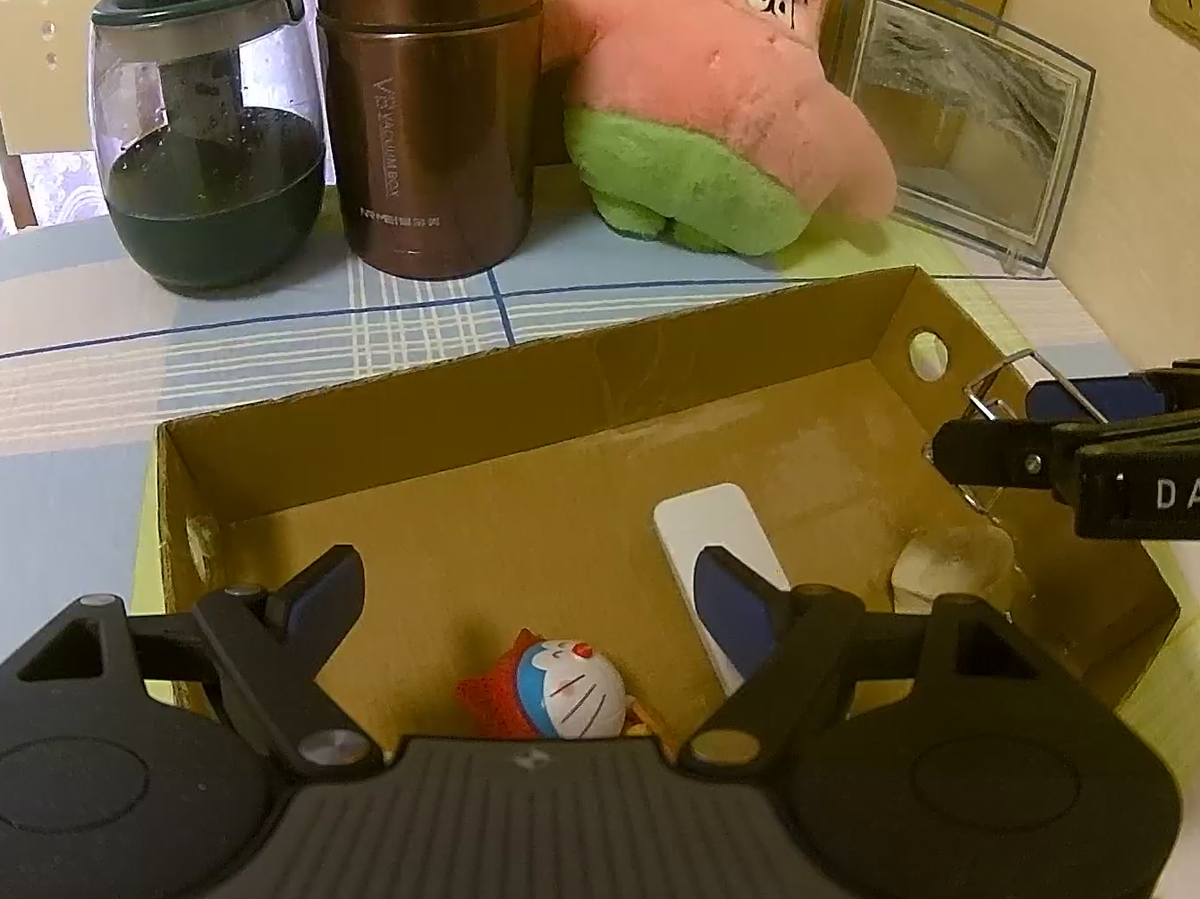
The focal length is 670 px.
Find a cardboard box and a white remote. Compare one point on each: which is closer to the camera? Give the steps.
Cardboard box: at (496, 486), depth ~ 25.9 cm
White remote: at (690, 522), depth ~ 23.3 cm
Comparison: 23.3 < 25.9
Answer: white remote
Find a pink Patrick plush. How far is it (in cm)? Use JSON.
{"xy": [710, 130], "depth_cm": 30.4}
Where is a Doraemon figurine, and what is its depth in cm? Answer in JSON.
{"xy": [546, 687], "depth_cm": 16.7}
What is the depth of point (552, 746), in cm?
6.1
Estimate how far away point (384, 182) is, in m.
0.31
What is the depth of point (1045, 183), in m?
0.38
